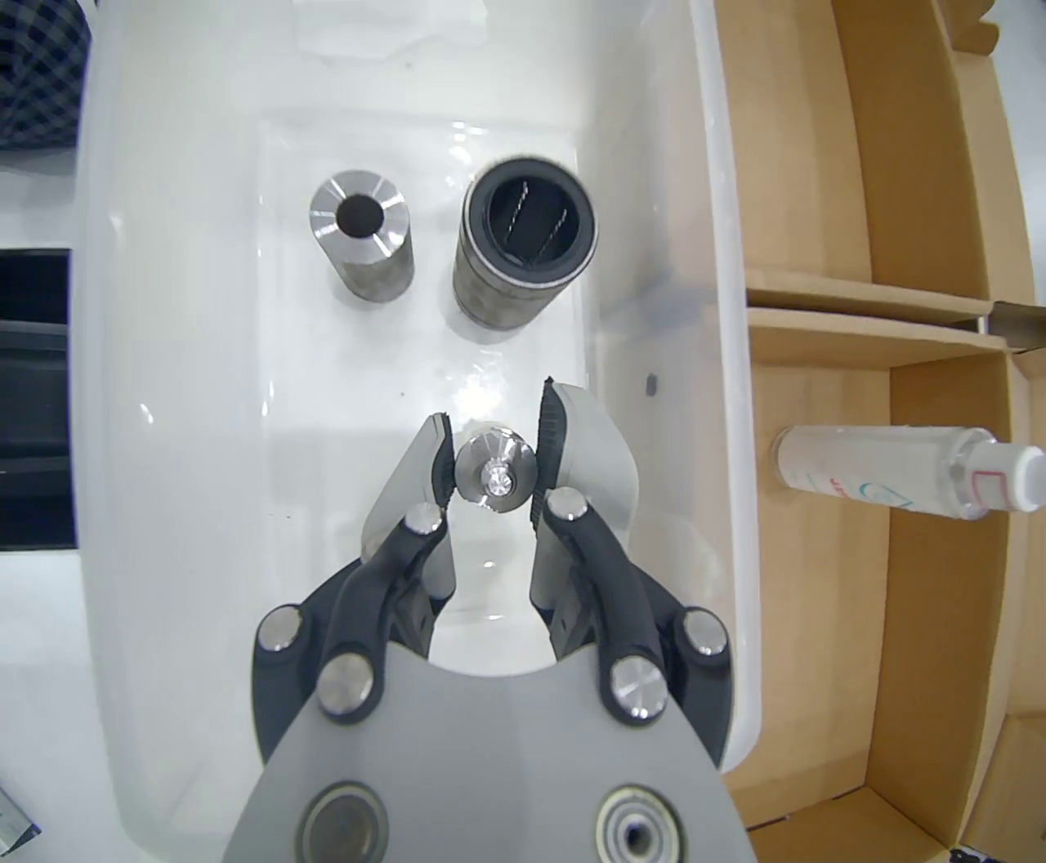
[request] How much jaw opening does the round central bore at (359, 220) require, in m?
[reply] 0.019 m
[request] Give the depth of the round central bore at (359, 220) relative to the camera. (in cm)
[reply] 15.5 cm
